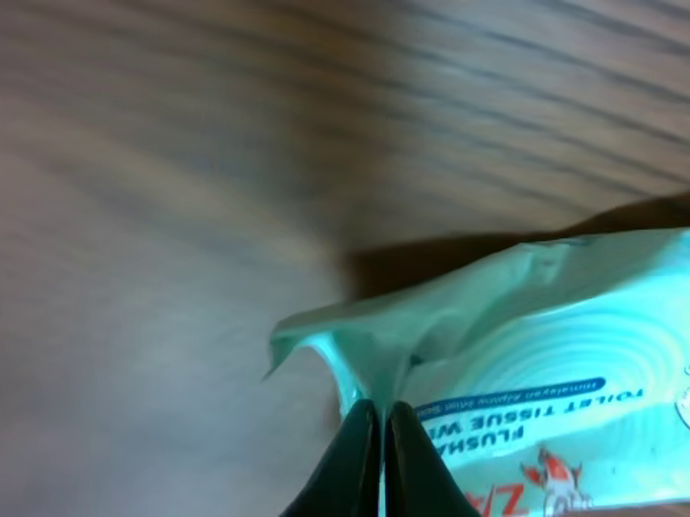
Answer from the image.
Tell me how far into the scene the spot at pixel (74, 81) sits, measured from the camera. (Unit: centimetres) Close to 9.7 centimetres.
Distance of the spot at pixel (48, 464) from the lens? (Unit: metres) It's about 0.138 metres away.
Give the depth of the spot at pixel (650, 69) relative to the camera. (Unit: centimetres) It's roughly 9.4 centimetres from the lens.
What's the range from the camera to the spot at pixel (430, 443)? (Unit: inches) The depth is 2.9 inches.
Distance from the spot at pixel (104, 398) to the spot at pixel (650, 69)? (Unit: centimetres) Straight line: 15.4 centimetres.
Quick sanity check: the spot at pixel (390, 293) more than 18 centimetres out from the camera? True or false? False
